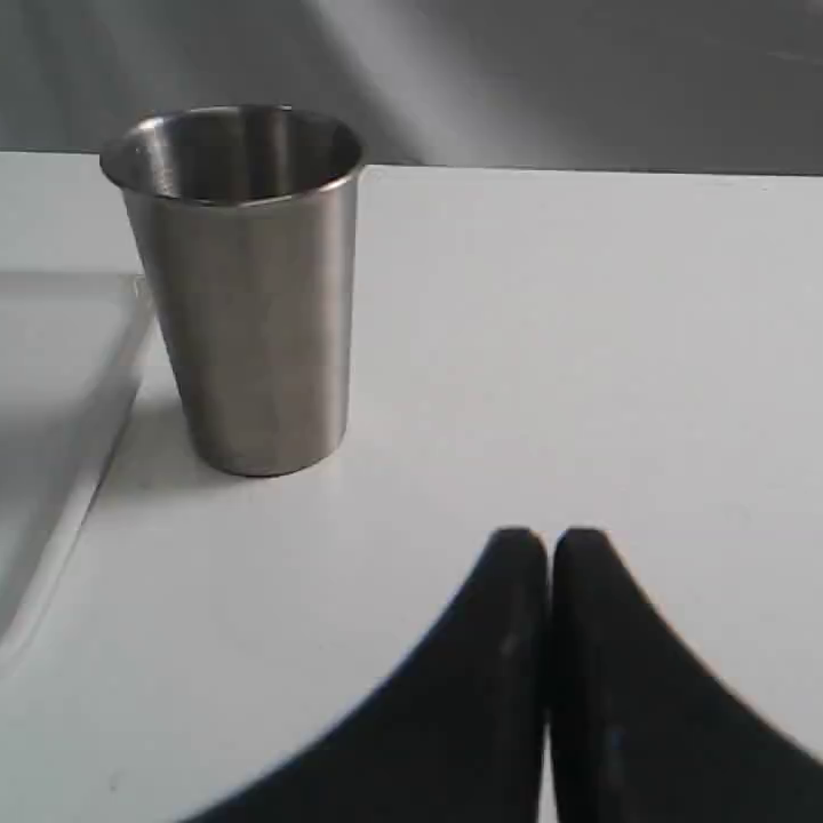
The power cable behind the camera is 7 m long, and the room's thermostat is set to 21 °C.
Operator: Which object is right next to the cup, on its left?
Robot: A pale, flat tray-like object with a raised edge is next to the cup.
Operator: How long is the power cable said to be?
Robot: 7 m
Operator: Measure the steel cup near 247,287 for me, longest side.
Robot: 0.135 m
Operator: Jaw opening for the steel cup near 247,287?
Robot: 0.070 m
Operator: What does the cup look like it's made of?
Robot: It looks like brushed metal, probably stainless steel.
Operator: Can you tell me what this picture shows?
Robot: A shiny metal cup stands upright on a white surface beside a pale, flat tray-like object, with dark gripper fingers reaching in from the bottom.
